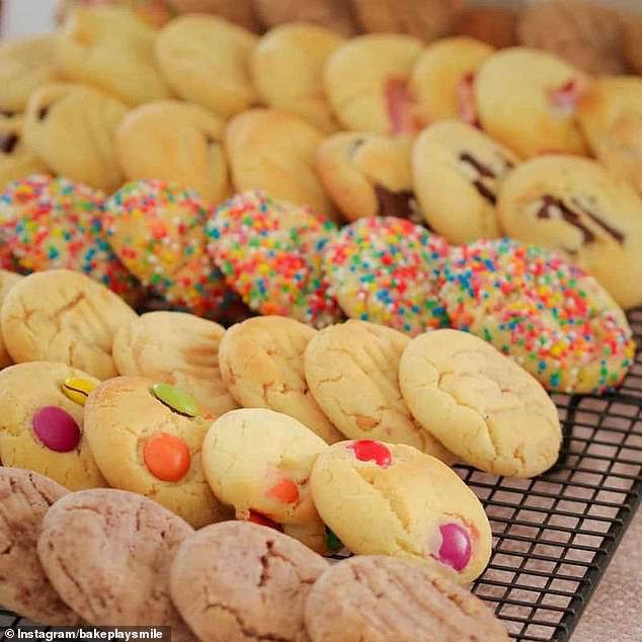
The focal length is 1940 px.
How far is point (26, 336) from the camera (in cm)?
60.7
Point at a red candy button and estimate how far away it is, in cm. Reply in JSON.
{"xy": [167, 457], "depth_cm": 54.5}
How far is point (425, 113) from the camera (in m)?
0.747
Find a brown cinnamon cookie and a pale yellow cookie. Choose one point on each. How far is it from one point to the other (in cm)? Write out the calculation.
Brown cinnamon cookie: pixel (394, 606), depth ≈ 47.8 cm
Pale yellow cookie: pixel (401, 506), depth ≈ 52.2 cm
Difference across the image ≈ 2.1 cm
Depth difference = 52.2 − 47.8 = 4.4 cm
Straight-line distance = √(difference across the image² + depth difference²) = √(2.1² + 4.4²) = 4.9 cm
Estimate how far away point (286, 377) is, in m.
0.588
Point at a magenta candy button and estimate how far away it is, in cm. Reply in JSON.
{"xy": [454, 546], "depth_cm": 52.0}
